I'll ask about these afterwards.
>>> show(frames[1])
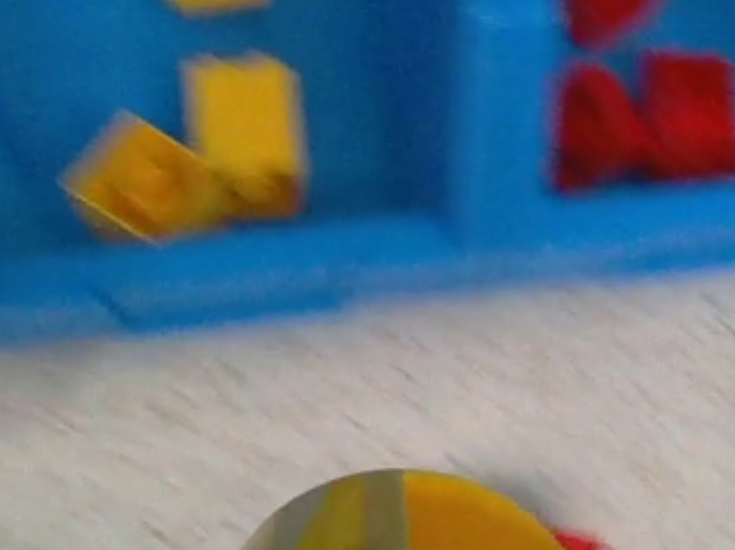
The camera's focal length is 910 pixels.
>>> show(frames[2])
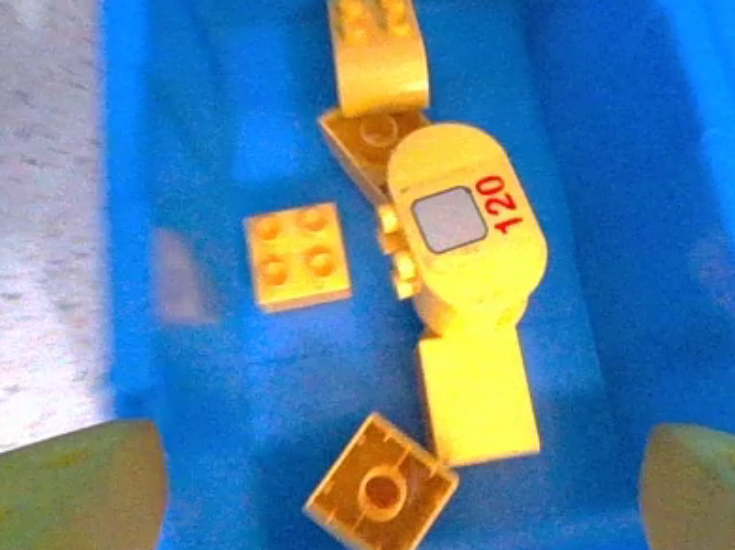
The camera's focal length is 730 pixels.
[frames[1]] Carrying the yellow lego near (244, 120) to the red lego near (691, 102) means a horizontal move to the right in the frame.
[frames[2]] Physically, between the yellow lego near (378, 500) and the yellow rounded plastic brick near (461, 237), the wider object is the yellow rounded plastic brick.
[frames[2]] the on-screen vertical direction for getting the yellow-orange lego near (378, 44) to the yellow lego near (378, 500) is down
